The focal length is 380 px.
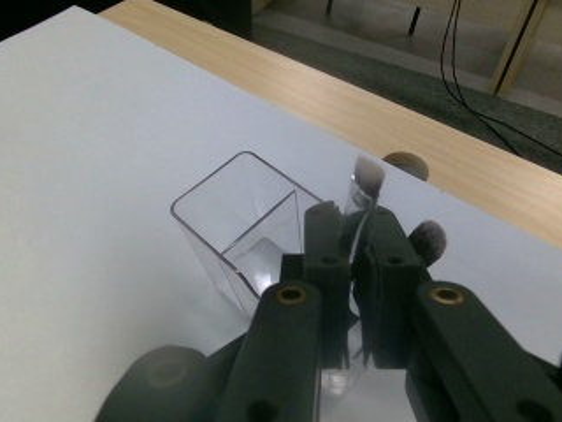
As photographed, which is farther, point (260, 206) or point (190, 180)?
point (190, 180)

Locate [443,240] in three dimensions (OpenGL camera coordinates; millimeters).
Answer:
(70, -12, -158)

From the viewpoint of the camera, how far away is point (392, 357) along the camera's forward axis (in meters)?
0.081

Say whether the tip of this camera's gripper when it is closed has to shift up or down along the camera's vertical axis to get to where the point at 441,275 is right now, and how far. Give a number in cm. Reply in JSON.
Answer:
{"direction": "down", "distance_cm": 4.1}

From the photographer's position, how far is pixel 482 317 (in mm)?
61

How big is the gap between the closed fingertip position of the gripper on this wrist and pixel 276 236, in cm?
12.5

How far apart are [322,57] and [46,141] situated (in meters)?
1.382

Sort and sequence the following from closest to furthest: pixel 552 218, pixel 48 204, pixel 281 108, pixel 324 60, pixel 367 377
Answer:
pixel 367 377
pixel 552 218
pixel 48 204
pixel 281 108
pixel 324 60

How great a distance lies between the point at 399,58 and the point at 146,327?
61.34 inches

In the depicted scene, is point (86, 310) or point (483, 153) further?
point (483, 153)

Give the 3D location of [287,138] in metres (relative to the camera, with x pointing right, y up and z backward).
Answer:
(0.007, 0.073, -0.383)

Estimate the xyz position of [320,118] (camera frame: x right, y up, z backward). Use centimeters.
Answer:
(4.5, 10.4, -42.7)

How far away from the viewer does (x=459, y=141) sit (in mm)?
391

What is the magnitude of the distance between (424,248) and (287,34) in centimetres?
175.2

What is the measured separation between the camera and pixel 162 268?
1.022 feet

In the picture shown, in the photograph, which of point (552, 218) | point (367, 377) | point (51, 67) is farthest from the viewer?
point (51, 67)

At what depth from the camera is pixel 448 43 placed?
60.97 inches

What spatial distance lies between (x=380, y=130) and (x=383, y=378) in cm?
25.9

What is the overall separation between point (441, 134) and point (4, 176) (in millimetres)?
442

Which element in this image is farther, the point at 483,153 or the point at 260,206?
the point at 483,153

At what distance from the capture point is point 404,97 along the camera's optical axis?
140.7 cm

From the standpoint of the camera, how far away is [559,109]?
1276 millimetres

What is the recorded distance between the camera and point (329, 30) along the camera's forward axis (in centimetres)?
170.3

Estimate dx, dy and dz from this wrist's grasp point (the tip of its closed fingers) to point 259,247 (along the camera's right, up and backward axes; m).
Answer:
(-0.030, -0.013, -0.114)

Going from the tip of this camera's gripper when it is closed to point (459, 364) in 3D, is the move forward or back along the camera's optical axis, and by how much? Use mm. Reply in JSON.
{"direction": "back", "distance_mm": 59}

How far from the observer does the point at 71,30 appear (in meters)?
0.539

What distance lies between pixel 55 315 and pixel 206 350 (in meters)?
0.121
